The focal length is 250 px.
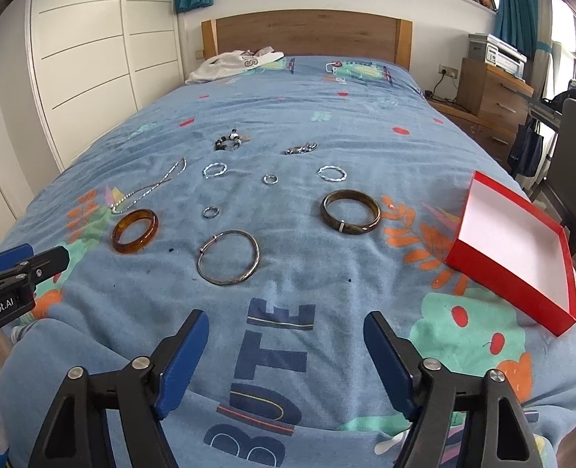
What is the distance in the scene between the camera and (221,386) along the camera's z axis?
0.168 meters

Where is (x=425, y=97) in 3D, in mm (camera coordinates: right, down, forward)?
(967, -981, 1349)

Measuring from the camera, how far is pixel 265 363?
0.180 metres

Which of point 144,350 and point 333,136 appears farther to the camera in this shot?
point 333,136

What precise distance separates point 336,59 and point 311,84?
55.3 centimetres

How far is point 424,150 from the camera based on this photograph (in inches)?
17.33

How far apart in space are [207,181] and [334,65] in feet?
4.212

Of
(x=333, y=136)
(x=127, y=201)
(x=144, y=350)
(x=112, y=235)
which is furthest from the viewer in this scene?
(x=333, y=136)

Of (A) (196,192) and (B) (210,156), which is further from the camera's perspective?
(B) (210,156)

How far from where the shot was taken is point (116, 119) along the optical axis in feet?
3.695

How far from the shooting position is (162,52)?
1348mm

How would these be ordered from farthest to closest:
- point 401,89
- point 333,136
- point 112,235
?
point 401,89
point 333,136
point 112,235

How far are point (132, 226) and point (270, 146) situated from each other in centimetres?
27.2

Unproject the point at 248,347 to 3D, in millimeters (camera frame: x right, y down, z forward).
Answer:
(-33, 94, 190)

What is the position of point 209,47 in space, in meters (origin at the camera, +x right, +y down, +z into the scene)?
(-0.623, -1.516, 1.497)

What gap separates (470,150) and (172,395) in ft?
2.305

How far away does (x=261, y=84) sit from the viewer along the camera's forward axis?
3.094 ft

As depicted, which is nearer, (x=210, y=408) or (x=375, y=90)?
(x=210, y=408)

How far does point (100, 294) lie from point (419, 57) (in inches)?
84.93

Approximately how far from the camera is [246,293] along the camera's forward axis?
22.4cm

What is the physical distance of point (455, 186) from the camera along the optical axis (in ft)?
1.126

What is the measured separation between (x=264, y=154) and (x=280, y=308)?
0.925 ft

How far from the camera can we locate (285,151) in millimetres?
420
